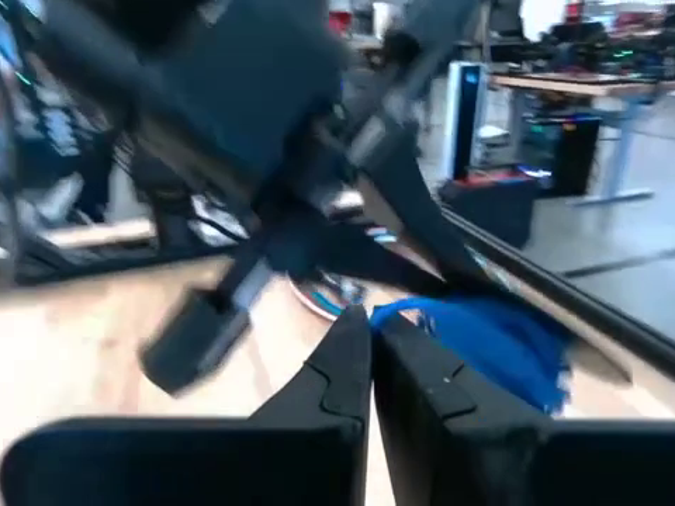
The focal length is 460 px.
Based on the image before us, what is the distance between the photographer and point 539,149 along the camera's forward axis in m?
3.14

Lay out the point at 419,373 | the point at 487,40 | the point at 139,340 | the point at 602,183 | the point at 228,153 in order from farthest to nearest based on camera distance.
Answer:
the point at 487,40 → the point at 602,183 → the point at 139,340 → the point at 228,153 → the point at 419,373

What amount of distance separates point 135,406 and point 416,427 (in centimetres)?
34.3

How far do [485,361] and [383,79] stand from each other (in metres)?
0.11

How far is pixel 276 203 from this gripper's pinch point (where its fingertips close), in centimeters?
7.1

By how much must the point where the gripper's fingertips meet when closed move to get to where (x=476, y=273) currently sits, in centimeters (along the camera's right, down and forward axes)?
(4.4, -1.0, 6.3)

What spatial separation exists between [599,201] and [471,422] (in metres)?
3.37

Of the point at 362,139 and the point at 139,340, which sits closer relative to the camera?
the point at 362,139

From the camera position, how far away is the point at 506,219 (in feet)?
7.36

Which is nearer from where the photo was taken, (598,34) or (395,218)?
(395,218)

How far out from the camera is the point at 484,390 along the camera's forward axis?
6.5 cm

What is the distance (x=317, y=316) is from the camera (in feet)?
1.51

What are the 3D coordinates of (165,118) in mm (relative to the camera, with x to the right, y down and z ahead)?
(-43, -34, 112)

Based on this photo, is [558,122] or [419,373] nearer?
[419,373]

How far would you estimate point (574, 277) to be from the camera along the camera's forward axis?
2.07 meters

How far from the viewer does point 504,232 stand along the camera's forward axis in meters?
2.27

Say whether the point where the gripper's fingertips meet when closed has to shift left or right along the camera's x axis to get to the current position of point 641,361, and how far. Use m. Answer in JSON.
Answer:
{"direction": "right", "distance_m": 0.251}

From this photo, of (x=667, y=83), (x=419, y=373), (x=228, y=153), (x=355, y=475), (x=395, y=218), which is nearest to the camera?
(x=355, y=475)

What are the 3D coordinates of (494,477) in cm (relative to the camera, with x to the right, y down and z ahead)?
(1.6, 2.2, 4.5)

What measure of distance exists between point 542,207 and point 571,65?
1.24 metres

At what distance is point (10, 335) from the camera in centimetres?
44.0

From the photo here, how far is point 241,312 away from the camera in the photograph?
0.18 meters

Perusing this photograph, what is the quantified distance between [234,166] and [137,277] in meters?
0.48

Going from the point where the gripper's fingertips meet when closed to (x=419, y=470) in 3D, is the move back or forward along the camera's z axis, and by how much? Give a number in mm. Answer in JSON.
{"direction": "back", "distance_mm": 41}

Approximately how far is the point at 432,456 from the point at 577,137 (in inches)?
130.73

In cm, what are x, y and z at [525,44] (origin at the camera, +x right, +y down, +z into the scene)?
(144.4, -160.7, 347.6)

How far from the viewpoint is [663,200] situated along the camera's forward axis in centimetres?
294.1
